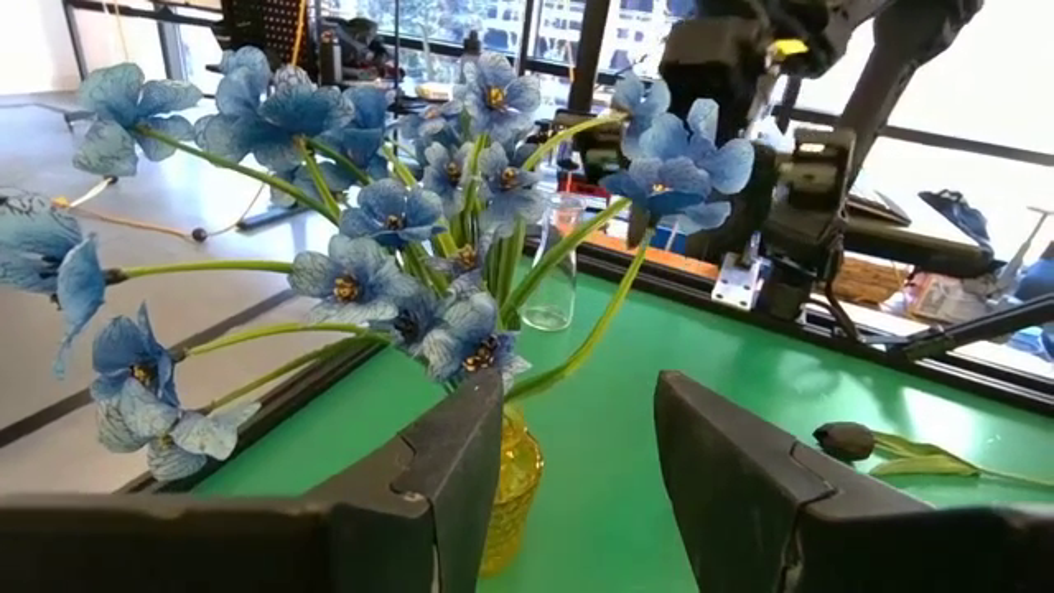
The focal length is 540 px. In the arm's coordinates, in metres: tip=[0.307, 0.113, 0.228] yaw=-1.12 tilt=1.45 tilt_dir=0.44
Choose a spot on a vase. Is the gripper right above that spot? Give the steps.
Vase: pixel (521, 452)
Where the gripper would land: below the picture
Gap right in the picture ≈ 0.003 m
Gap up in the picture ≈ 0.150 m
Picture right, in the arm's axes = (cos(yaw), sin(yaw)) = (cos(-1.12), sin(-1.12)) = (0.436, -0.900)
Picture up, in the arm's axes = (-sin(yaw), cos(yaw)) = (0.900, 0.436)
Move = gap right × picture right + gap up × picture up = 0.003 × (0.436, -0.900) + 0.150 × (0.900, 0.436) = (0.136, 0.063) m
Target = tip + move = (0.307, 0.113) + (0.136, 0.063) = (0.443, 0.176) m
Distance to move = √(0.136² + 0.063²) = 0.150 m
Lined up (within 0.02 m)? 0.150 ≥ 0.02, so no
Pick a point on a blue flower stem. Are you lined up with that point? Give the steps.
Blue flower stem: pixel (331, 154)
Where the gripper would land: below the picture
Gap right in the picture ≈ -0.079 m
Gap up in the picture ≈ 0.085 m
Picture right, in the arm's axes = (cos(yaw), sin(yaw)) = (cos(-1.12), sin(-1.12)) = (0.436, -0.900)
Picture up, in the arm's axes = (-sin(yaw), cos(yaw)) = (0.900, 0.436)
Move = gap right × picture right + gap up × picture up = -0.079 × (0.436, -0.900) + 0.085 × (0.900, 0.436) = (0.042, 0.108) m
Target = tip + move = (0.307, 0.113) + (0.042, 0.108) = (0.349, 0.221) m
Distance to move = √(0.042² + 0.108²) = 0.116 m
Lined up (within 0.02 m)? 0.116 ≥ 0.02, so no
